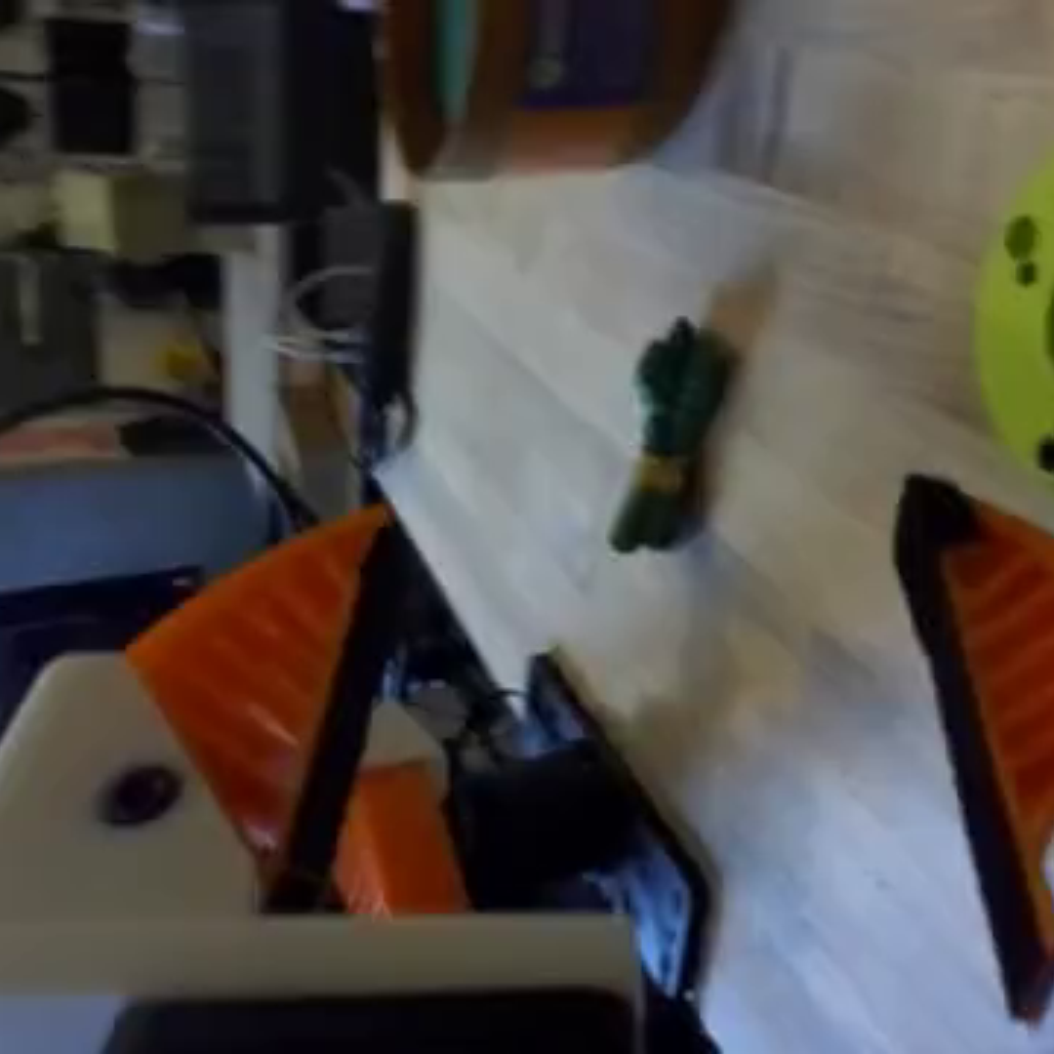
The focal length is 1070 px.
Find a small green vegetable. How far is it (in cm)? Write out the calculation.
Pixel: (674, 440)
Edge pixels: (644, 548), (696, 326)
Size in pixels = √((696 − 644)² + (548 − 326)²) = 228 px
Physical size ≈ 9.7 cm
Distance from the camera = focal length × physical size ÷ size in pixels = 1070 × 9.7 ÷ 228 = 45.5 cm
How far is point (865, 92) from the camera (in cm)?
35.9
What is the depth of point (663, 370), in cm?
43.1
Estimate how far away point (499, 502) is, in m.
0.69
